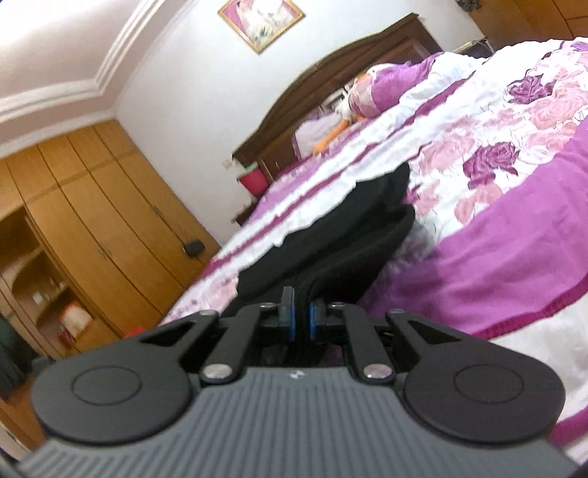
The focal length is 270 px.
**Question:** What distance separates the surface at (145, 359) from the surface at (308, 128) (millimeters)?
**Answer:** Roughly 2231 millimeters in a straight line.

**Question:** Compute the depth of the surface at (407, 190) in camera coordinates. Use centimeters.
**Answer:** Somewhere near 39.1 centimeters.

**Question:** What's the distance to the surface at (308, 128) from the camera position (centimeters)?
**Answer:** It's 211.9 centimeters away.

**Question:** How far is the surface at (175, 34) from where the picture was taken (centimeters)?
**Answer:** Maybe 207.9 centimeters.

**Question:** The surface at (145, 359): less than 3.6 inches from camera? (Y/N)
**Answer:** Y

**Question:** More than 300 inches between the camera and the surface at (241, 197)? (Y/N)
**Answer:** N

